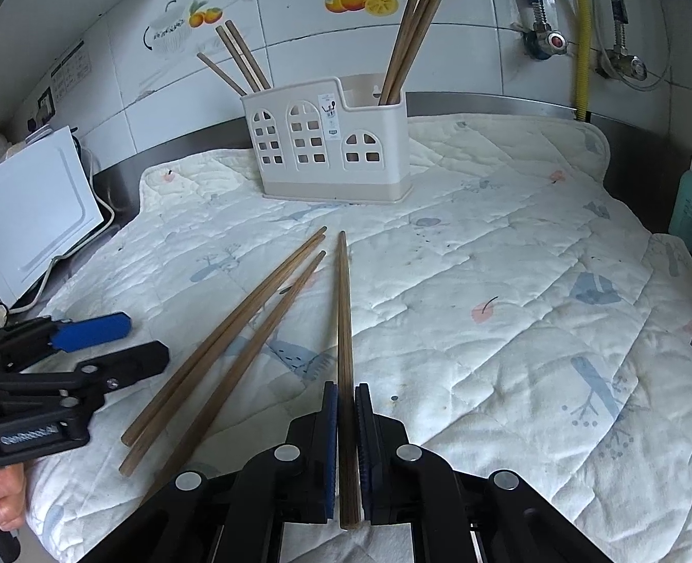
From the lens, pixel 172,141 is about 18.7 inches away.
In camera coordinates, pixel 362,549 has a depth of 3.4 inches.
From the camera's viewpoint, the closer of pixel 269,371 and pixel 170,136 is pixel 269,371.
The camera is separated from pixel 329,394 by 4.3 inches.
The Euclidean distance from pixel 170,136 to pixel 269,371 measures 21.1 inches.
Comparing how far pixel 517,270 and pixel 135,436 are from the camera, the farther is pixel 517,270.
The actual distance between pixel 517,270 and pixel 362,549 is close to 8.0 inches.
